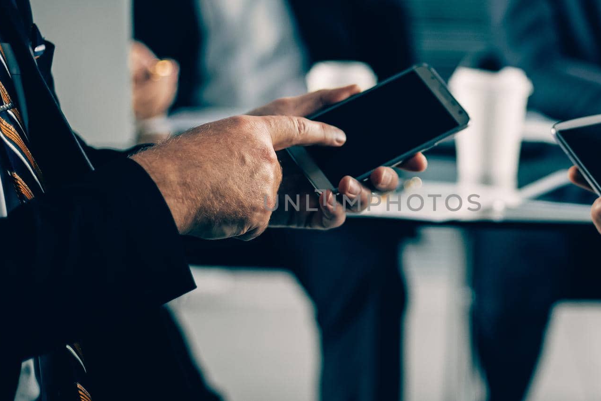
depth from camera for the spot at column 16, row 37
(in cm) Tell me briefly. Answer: Close to 55.6 centimetres.
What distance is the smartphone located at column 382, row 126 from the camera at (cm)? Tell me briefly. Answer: About 66.2 centimetres from the camera.
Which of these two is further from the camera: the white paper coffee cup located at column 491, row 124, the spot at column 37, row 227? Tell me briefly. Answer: The white paper coffee cup located at column 491, row 124 is deeper.
